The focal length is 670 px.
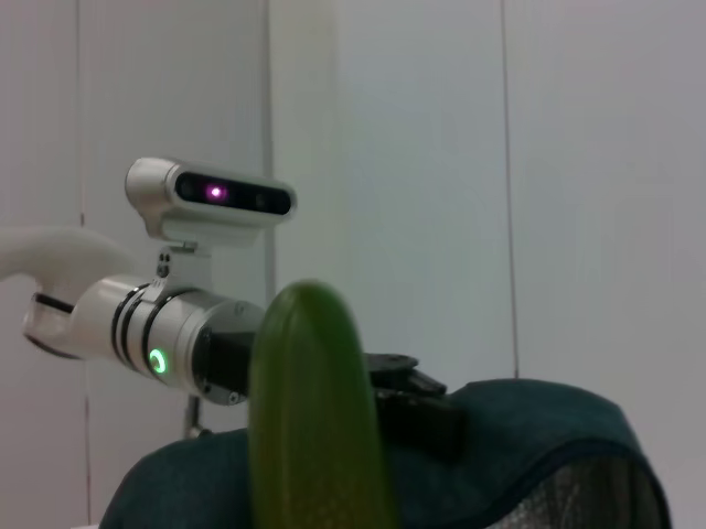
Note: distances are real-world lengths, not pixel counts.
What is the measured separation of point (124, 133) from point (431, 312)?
712mm

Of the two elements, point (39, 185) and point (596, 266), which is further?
point (39, 185)

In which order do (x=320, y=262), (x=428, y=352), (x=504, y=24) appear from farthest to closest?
(x=320, y=262), (x=428, y=352), (x=504, y=24)

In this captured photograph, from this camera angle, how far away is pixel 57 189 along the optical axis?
116.0 centimetres

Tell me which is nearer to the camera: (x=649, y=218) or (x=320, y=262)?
(x=649, y=218)

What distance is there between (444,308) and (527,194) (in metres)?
0.186

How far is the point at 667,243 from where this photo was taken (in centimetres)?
50.1

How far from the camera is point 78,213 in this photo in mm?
1174

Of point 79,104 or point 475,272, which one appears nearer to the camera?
point 475,272

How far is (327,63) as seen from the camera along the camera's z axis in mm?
1005

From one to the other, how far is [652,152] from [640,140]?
0.015 m

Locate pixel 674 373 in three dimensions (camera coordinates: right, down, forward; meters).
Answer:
(0.234, 0.079, 0.502)

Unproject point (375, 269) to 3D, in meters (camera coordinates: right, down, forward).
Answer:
(0.020, 0.003, 0.906)

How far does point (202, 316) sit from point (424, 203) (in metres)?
0.474

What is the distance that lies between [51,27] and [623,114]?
1002 mm

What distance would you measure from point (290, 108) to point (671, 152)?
76.0 centimetres

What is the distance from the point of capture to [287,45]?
1147 mm

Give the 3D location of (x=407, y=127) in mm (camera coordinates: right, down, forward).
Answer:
(57, -170, 811)

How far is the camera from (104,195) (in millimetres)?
1186

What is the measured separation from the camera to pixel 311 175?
108.2cm

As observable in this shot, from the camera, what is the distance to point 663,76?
49.6 cm

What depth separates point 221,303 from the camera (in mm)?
365

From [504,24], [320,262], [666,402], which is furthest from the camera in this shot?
[320,262]
